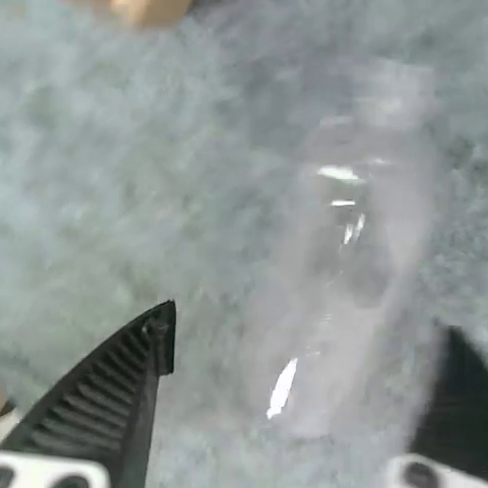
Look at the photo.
Ignore everything else; how wide is the bottle located at column 352, row 239?
Answer: 4.9 centimetres
